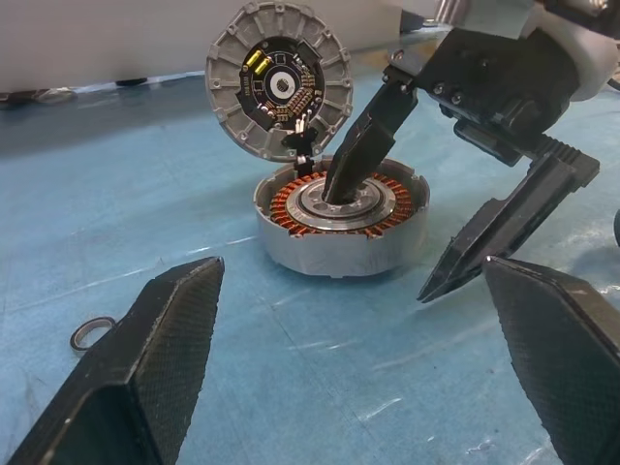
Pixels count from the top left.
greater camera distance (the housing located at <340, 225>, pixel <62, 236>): pixel <62, 236>
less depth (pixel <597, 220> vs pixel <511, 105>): pixel <511, 105>
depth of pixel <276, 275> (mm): 200
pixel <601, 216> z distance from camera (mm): 227
